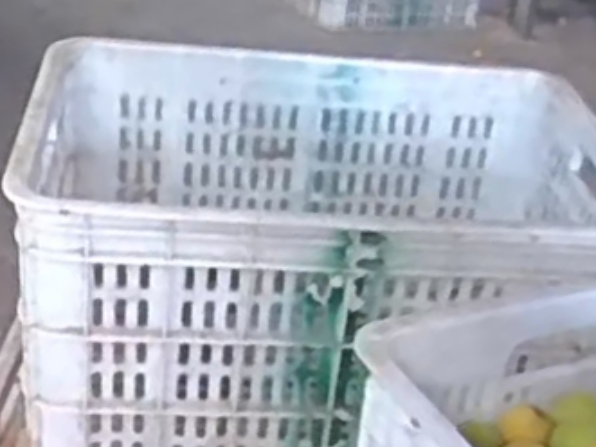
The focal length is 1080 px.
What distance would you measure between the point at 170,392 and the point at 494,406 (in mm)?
280

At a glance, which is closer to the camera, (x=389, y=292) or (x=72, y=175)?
(x=389, y=292)

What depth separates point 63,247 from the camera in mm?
805

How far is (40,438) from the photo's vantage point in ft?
2.98

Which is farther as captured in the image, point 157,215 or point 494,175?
point 494,175

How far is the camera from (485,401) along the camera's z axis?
29.21 inches

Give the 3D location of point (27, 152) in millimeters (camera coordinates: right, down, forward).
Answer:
(-212, -56, 841)

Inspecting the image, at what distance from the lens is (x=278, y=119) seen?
1126 mm

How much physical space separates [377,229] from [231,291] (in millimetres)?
130

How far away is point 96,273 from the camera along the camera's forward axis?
82.5 centimetres

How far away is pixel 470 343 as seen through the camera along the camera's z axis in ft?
2.41

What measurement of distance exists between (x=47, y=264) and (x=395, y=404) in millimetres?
313

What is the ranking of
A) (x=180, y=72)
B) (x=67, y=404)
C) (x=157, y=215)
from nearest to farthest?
(x=157, y=215)
(x=67, y=404)
(x=180, y=72)

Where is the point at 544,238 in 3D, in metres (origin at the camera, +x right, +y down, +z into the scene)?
(0.194, 0.012, 0.846)

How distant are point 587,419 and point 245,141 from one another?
0.52m

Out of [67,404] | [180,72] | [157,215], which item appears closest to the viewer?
[157,215]

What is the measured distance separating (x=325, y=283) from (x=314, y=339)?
0.182ft

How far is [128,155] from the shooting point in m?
1.13

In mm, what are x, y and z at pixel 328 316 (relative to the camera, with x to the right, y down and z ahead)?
(25, 75, 873)

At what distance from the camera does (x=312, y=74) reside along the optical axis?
3.650 ft

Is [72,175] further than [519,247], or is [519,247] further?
[72,175]

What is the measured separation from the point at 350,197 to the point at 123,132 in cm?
25.9

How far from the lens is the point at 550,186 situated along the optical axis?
1.10 metres
